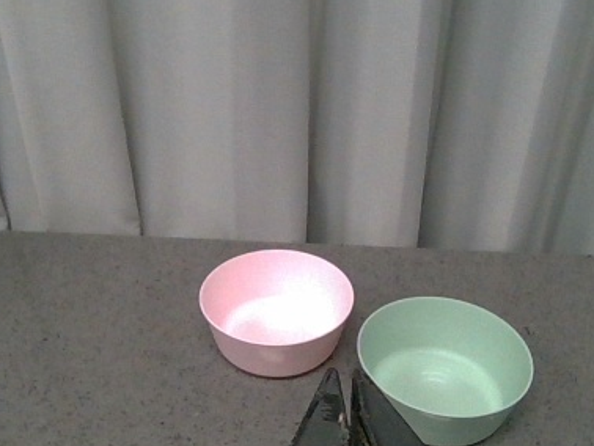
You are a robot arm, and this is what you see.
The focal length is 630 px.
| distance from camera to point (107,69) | 55 centimetres. |
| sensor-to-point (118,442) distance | 41 centimetres. |
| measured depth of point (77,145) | 59 centimetres. |
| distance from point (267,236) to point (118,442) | 28 centimetres. |
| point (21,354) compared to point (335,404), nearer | Point (335,404). |
